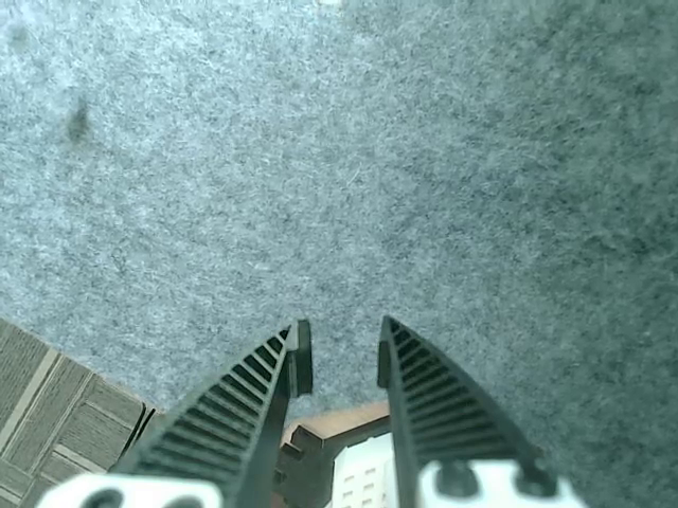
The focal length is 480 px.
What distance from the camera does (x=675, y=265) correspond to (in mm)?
206

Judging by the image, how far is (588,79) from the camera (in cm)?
18.6

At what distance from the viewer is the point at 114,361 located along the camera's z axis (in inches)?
9.09

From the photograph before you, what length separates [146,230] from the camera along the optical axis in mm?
212

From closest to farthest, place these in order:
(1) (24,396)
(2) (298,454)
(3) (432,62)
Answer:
(3) (432,62), (2) (298,454), (1) (24,396)

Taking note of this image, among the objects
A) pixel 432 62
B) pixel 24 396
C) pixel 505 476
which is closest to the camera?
pixel 505 476

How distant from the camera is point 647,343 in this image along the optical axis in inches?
8.57

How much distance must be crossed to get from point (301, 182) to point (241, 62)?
5.2cm

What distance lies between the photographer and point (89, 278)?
0.219m

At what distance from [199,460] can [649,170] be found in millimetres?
201

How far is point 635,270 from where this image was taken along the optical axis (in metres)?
0.208

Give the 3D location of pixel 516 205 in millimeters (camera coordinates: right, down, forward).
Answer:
(75, -21, 201)

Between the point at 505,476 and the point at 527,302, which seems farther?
the point at 527,302

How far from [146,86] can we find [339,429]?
179mm

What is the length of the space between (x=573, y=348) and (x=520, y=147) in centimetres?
9.6

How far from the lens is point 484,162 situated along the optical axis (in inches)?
7.74

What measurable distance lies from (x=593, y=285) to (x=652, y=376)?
0.184 feet

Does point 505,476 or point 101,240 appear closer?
point 505,476

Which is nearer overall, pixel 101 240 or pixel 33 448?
pixel 101 240

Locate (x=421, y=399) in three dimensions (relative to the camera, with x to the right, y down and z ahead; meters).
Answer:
(0.017, 0.030, 0.098)

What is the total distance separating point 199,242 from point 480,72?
136mm

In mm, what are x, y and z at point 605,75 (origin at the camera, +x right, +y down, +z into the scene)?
(104, -69, 185)

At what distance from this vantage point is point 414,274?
0.211m
